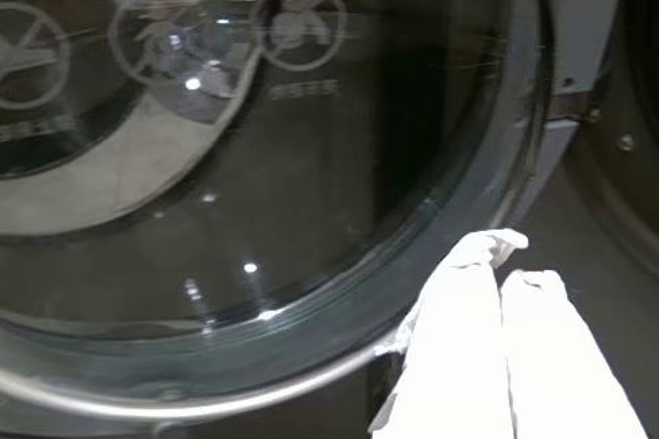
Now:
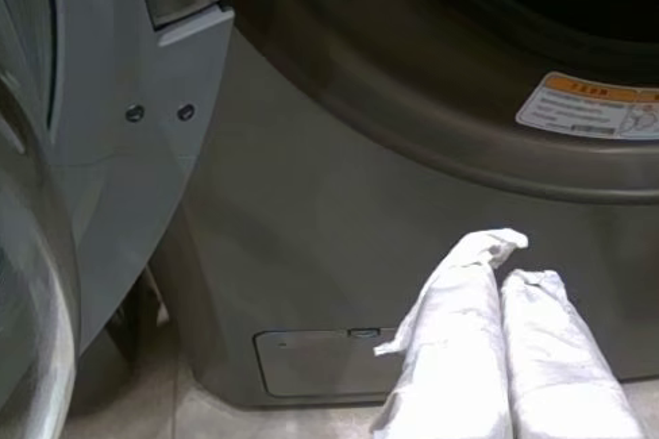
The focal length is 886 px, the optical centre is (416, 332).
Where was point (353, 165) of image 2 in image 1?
[599, 269]
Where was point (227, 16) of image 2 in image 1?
[573, 124]
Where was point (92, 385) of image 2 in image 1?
out of view
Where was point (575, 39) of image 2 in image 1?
out of view
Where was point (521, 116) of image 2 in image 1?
out of view
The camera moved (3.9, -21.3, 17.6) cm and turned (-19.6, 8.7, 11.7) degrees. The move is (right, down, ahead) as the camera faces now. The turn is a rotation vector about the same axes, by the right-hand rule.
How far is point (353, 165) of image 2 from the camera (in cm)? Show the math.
Match in image 1: (599, 269)
Lens distortion: small
With the camera's turn undone = (599, 269) rotated by (19.6, -8.7, -11.7) degrees = (422, -76)
Parallax in y = -76 - 165 = -241 px
Pixels from centre = -76 - 332 = -408 px
Depth = (focal length * move down - pixels from centre * move ahead) / parallax = (886 * (-21.3) - (-408) * 17.6) / (-241) = (-18871.8 - (-7180.8)) / (-241) = -11691 / (-241) = 48.5 cm
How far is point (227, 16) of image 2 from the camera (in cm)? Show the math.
Match in image 1: (573, 124)
Lens distortion: small
With the camera's turn undone = (573, 124) rotated by (19.6, -8.7, -11.7) degrees = (364, -251)
Parallax in y = -251 - 16 = -267 px
Pixels from centre = -251 - 332 = -583 px
Depth = (focal length * move down - pixels from centre * move ahead) / parallax = (886 * (-21.3) - (-583) * 17.6) / (-267) = (-18871.8 - (-10260.8)) / (-267) = -8611 / (-267) = 32.3 cm
